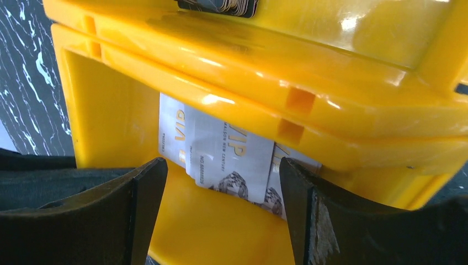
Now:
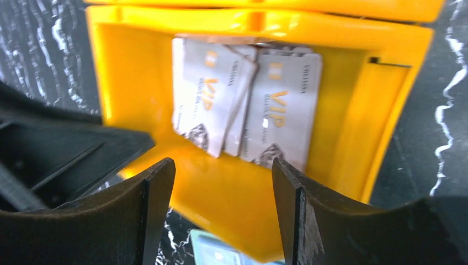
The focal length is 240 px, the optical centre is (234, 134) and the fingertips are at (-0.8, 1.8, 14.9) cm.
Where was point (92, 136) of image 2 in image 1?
[70, 183]
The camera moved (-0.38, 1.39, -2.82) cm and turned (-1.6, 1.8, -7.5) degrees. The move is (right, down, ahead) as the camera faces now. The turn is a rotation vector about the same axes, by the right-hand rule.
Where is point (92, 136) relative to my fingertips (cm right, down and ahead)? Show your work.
Match in image 1: (70, 183)
Lens distortion: small
Corrected for the turn = (70, 183) rotated by (1.6, -1.8, 7.5) degrees = (55, 154)
Disparity in x = 55 − 92 = -37 px
Pixels from centre = 55 − 234 = -179 px
Depth = (focal length × move right − pixels from centre × move ahead) ÷ disparity = (240 × (-0.38) − (-179) × (-2.82)) ÷ (-37) = (-91.2 − 504.78) ÷ (-37) = -595.98 ÷ (-37) = 16.1 cm
Right of the camera = (x − centre x) × depth ÷ focal length = (92 − 234) × 16.1 ÷ 240 = -9.5 cm
Down from the camera = (y − centre y) × depth ÷ focal length = (136 − 134) × 16.1 ÷ 240 = 0.1 cm
Offset = (right, down, depth) − fingertips = (-9.5, 0.1, 16.1) − (-0.8, 1.8, 14.9) = (-8.7, -1.7, 1.2) cm
Between the fingers? no
